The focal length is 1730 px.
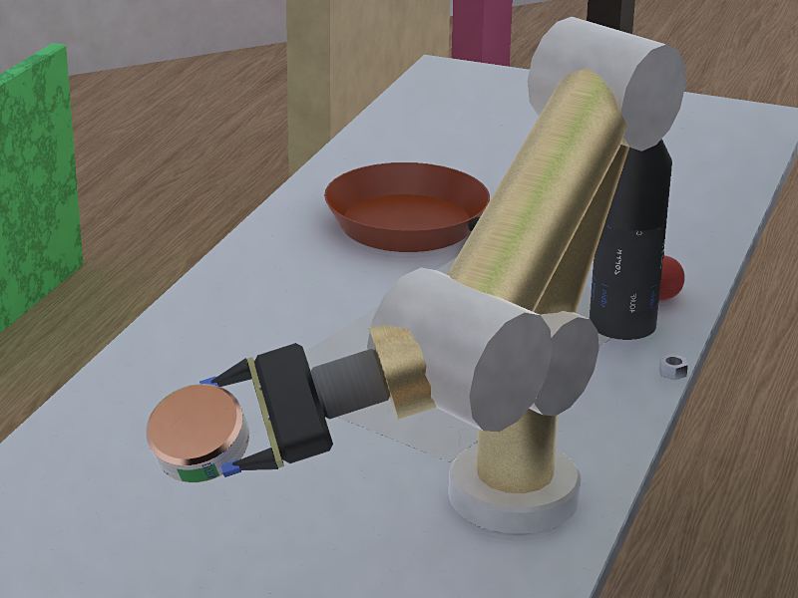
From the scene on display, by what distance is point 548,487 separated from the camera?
185.7cm

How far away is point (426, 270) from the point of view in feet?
4.984

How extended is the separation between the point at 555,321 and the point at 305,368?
1.138ft

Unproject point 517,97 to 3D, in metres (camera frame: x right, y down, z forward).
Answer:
(0.204, -0.348, 2.979)

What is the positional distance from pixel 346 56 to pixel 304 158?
9.09 inches

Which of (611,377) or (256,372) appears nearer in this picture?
(256,372)

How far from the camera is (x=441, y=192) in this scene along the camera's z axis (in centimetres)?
259.0

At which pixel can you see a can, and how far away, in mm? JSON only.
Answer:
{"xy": [197, 433], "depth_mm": 1471}

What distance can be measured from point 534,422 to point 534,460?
0.049 metres

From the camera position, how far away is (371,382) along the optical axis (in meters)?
1.477

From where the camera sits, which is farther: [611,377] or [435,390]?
[611,377]

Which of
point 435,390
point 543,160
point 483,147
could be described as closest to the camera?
point 435,390

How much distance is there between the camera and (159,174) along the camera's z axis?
434.9 cm

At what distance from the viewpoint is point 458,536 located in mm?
1835

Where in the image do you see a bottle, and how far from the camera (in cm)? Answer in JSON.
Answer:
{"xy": [632, 248], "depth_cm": 216.0}

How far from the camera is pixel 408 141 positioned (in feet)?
9.180

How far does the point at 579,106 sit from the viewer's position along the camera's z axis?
1.672 m

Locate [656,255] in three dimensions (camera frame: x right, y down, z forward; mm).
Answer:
(325, -55, 2178)

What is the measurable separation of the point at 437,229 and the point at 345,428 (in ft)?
1.539
